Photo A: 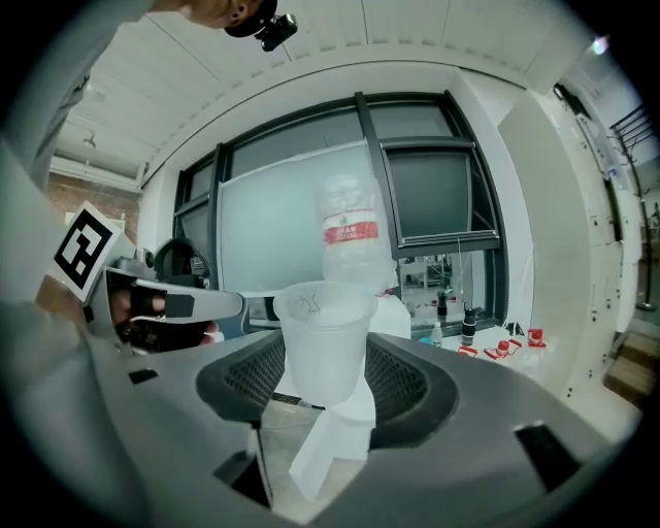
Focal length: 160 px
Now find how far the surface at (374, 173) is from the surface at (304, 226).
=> 686 millimeters
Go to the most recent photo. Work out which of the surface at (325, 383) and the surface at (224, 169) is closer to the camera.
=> the surface at (325, 383)
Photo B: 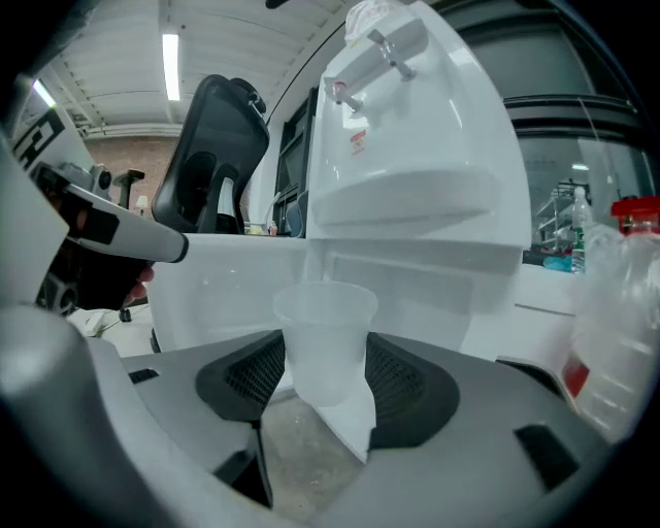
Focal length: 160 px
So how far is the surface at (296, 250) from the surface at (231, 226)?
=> 483 millimeters
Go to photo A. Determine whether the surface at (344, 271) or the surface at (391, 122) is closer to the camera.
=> the surface at (344, 271)
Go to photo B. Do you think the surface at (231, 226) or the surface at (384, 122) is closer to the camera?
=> the surface at (384, 122)
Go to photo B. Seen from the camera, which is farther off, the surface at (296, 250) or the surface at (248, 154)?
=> the surface at (248, 154)
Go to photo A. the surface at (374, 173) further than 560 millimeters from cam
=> yes
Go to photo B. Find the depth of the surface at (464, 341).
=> 123 millimeters
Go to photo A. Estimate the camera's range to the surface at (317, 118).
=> 1310 millimeters
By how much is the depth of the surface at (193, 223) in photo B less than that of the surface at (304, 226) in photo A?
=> 826 millimeters
